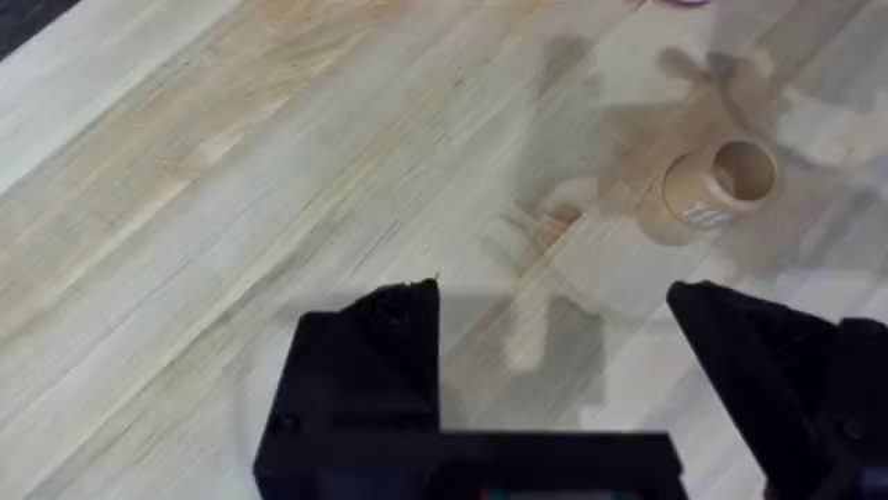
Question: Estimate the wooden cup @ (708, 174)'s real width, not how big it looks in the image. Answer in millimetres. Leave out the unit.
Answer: 52

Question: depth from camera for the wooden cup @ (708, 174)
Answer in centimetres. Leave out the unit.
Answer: 35

